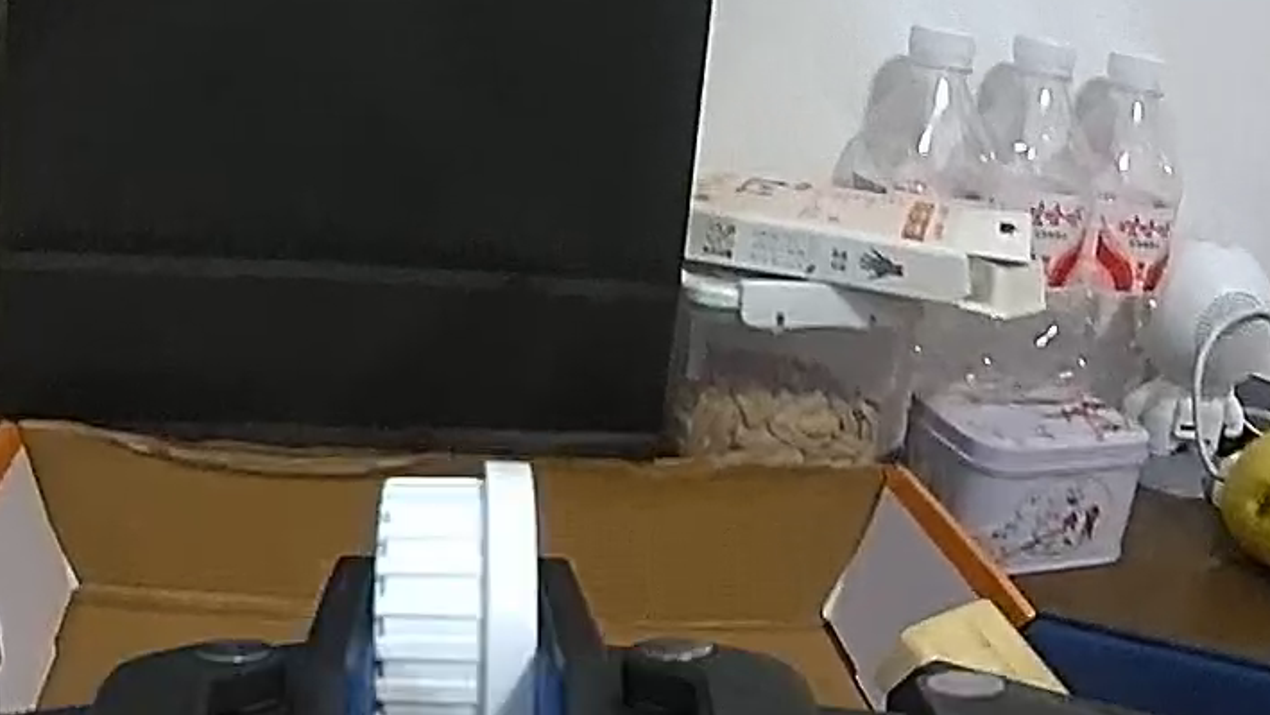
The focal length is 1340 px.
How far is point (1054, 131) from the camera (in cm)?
63.1
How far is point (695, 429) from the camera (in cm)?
53.7
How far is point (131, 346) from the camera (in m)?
0.475
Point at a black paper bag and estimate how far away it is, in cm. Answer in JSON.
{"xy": [357, 11], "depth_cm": 46.0}
